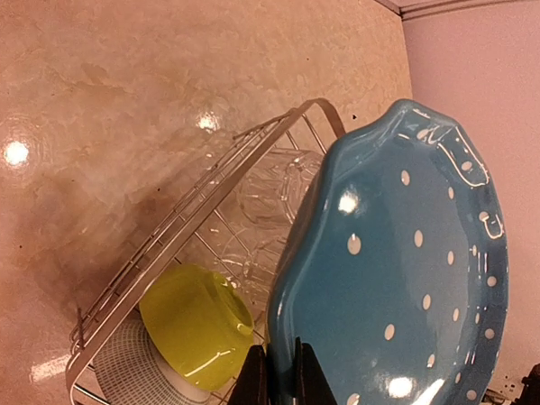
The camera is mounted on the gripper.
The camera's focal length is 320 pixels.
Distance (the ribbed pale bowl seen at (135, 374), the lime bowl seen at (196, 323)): 0.057 m
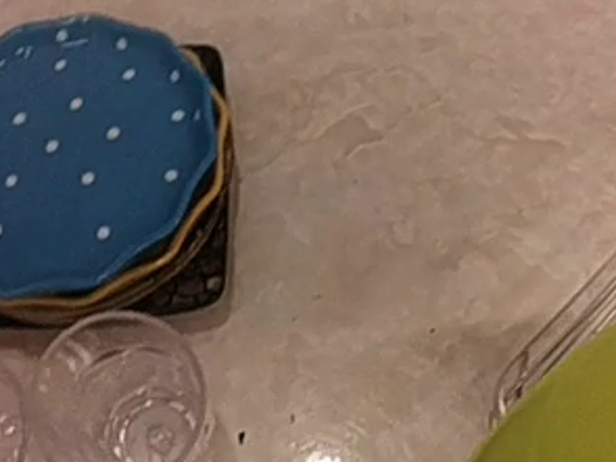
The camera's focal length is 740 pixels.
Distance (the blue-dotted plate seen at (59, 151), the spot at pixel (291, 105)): 0.161 m
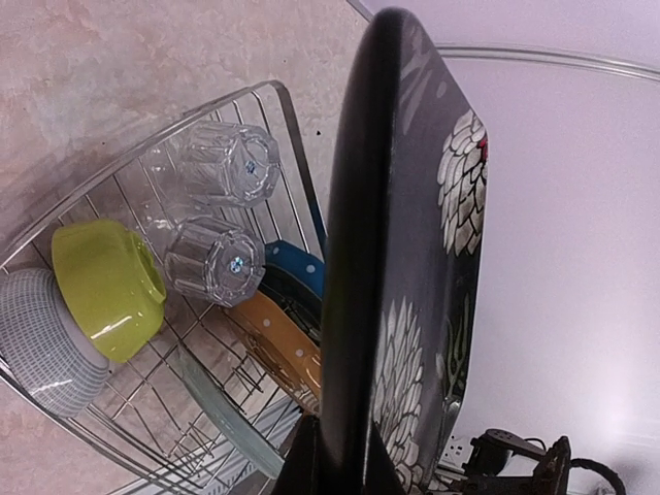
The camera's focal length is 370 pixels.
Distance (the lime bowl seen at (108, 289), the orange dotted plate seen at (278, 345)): 0.155 m
